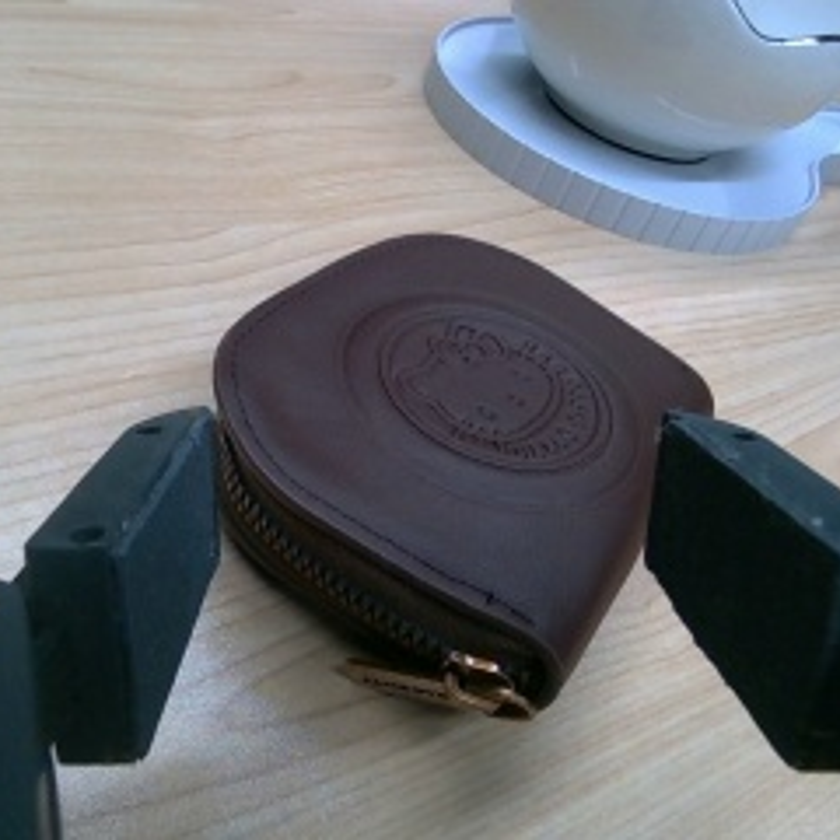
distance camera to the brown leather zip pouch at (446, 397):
6 in.
